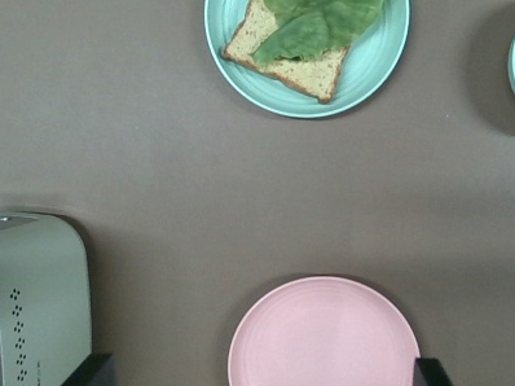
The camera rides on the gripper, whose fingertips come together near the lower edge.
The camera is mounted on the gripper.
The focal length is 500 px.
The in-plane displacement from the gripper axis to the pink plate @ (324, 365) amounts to 3.8 cm right and 15.4 cm down.
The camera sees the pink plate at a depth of 53.9 cm.
